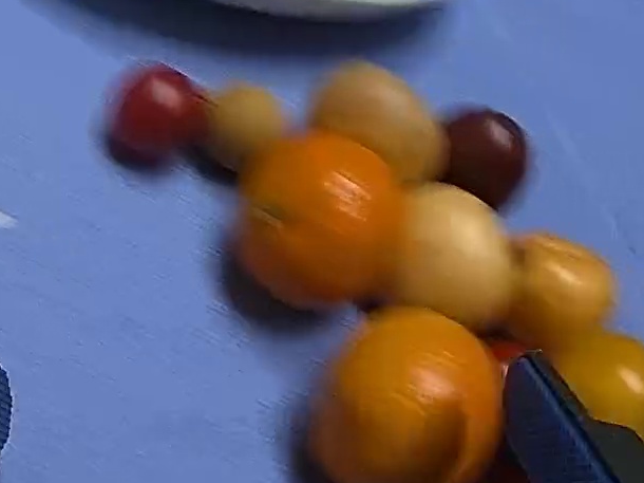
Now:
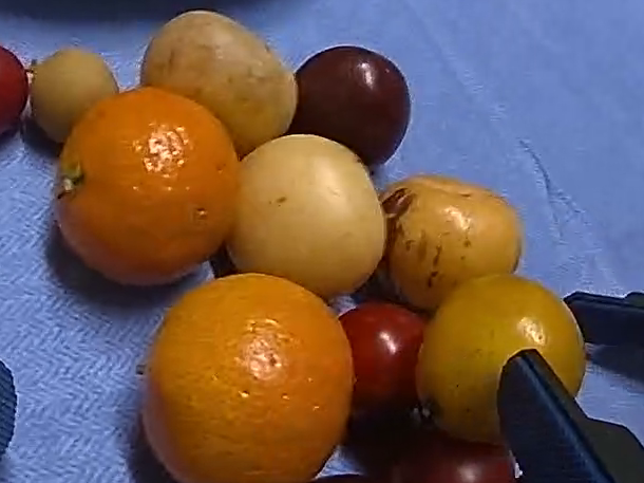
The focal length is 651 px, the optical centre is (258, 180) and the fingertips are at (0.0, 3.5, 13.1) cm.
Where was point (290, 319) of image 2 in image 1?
[457, 352]
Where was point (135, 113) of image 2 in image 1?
[328, 158]
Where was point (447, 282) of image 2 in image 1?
[560, 329]
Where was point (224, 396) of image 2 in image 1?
[409, 415]
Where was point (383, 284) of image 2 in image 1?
[508, 325]
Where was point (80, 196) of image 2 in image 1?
[280, 229]
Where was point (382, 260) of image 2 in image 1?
[513, 304]
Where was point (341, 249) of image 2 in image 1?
[483, 293]
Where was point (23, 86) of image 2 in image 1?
[198, 114]
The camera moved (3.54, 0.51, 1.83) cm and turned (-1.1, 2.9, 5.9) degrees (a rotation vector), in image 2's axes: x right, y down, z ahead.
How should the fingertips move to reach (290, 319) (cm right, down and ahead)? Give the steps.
Same point in image 1: (457, 352)
Lens distortion: too large to triangulate
Depth ≈ 12.1 cm
Right of the camera = (x − centre x) × depth / focal length = (290 − 258) × 12.1 / 651 = 0.6 cm
Down from the camera = (y − centre y) × depth / focal length = (319 − 180) × 12.1 / 651 = 2.6 cm
Offset = (right, down, depth) − fingertips = (0.6, 2.6, 12.1) − (0.0, 3.5, 13.1) = (0.6, -0.9, -1.0) cm
Is that point where the fingertips would close? maybe
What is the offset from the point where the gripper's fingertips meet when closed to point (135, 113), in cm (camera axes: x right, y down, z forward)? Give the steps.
Same point in image 1: (328, 158)
Lens distortion: small
With the camera's turn undone = (328, 158) rotated by (1.1, -2.9, -5.9) degrees = (292, 140)
Parallax in x = 292 − 135 = 157 px
Pixels from centre = 292 − 258 = 34 px
Depth = (focal length × move right − pixels from centre × move ahead) / parallax = (651 × 3.54 − 34 × 1.83) / 157 = (2304.54 − 62.22) / 157 = 2242.32 / 157 = 14.3 cm
Right of the camera = (x − centre x) × depth / focal length = (135 − 258) × 14.3 / 651 = -2.7 cm
Down from the camera = (y − centre y) × depth / focal length = (113 − 180) × 14.3 / 651 = -1.5 cm
Offset = (right, down, depth) − fingertips = (-2.7, -1.5, 14.3) − (0.0, 3.5, 13.1) = (-2.7, -5.0, 1.2) cm
Is that point where the fingertips would close? no
